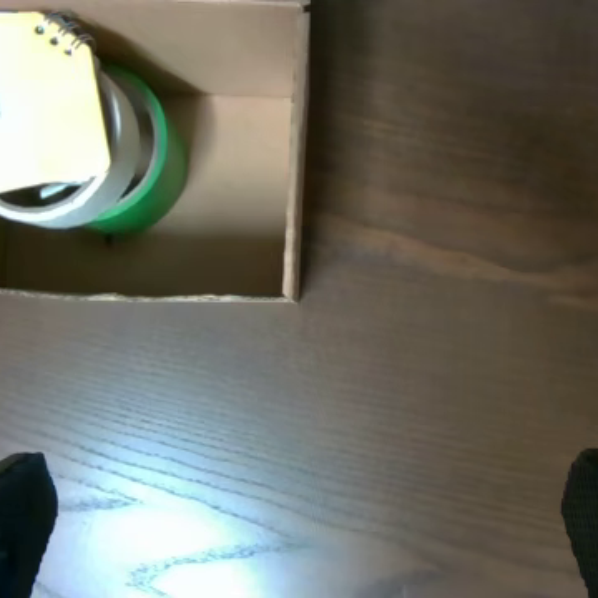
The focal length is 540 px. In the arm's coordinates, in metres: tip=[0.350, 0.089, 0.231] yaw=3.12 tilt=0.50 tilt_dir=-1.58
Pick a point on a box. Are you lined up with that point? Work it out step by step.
Box: pixel (216, 50)
Going straight down, the gripper lands at: (308, 379)
Offset right in the image ≈ -0.051 m
Offset up in the image ≈ 0.177 m
Image right, in the arm's axes = (cos(yaw), sin(yaw)) = (cos(3.12), sin(3.12)) = (-1.000, 0.022)
Image up, in the arm's axes = (-sin(yaw), cos(yaw)) = (-0.022, -1.000)
Move = offset right * image right + offset up * image up = -0.051 * (-1.000, 0.022) + 0.177 * (-0.022, -1.000) = (0.047, -0.178) m
Target = tip + move = (0.350, 0.089) + (0.047, -0.178) = (0.397, -0.089) m
Distance to move = sqrt(0.047^2 + (-0.178)^2) = 0.184 m
Lined up (within 0.02 m)? 0.184 >= 0.02, so no
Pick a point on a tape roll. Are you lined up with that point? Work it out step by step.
Tape roll: pixel (98, 196)
Going straight down, the gripper lands at: (308, 379)
Offset right in the image ≈ -0.105 m
Offset up in the image ≈ 0.095 m
Image right, in the arm's axes = (cos(yaw), sin(yaw)) = (cos(3.12), sin(3.12)) = (-1.000, 0.022)
Image up, in the arm's axes = (-sin(yaw), cos(yaw)) = (-0.022, -1.000)
Move = offset right * image right + offset up * image up = -0.105 * (-1.000, 0.022) + 0.095 * (-0.022, -1.000) = (0.103, -0.097) m
Target = tip + move = (0.350, 0.089) + (0.103, -0.097) = (0.453, -0.008) m
Distance to move = sqrt(0.103^2 + (-0.097)^2) = 0.141 m
Lined up (within 0.02 m)? 0.141 >= 0.02, so no
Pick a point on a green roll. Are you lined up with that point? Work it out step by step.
Green roll: pixel (150, 200)
Going straight down, the gripper lands at: (308, 379)
Offset right in the image ≈ -0.090 m
Offset up in the image ≈ 0.102 m
Image right, in the arm's axes = (cos(yaw), sin(yaw)) = (cos(3.12), sin(3.12)) = (-1.000, 0.022)
Image up, in the arm's axes = (-sin(yaw), cos(yaw)) = (-0.022, -1.000)
Move = offset right * image right + offset up * image up = -0.090 * (-1.000, 0.022) + 0.102 * (-0.022, -1.000) = (0.088, -0.104) m
Target = tip + move = (0.350, 0.089) + (0.088, -0.104) = (0.438, -0.015) m
Distance to move = sqrt(0.088^2 + (-0.104)^2) = 0.136 m
Lined up (within 0.02 m)? 0.136 >= 0.02, so no
